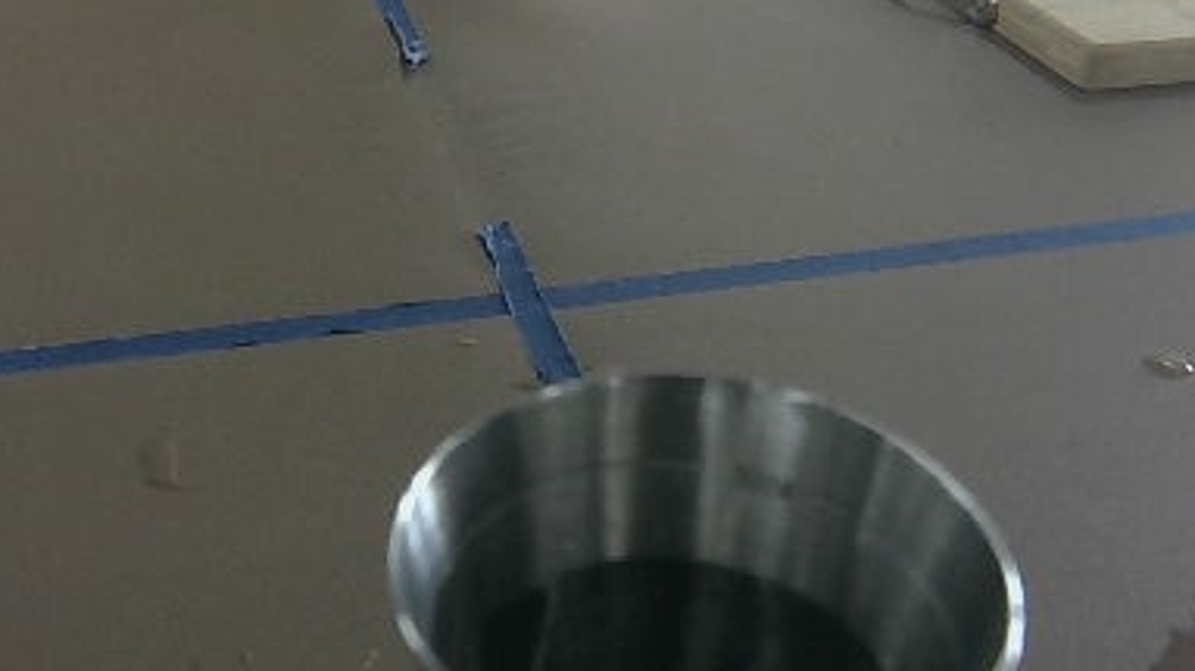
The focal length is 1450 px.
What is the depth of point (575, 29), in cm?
52.9
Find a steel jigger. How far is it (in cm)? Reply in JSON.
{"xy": [703, 619], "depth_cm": 18.3}
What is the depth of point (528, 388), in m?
0.33
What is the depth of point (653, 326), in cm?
35.6
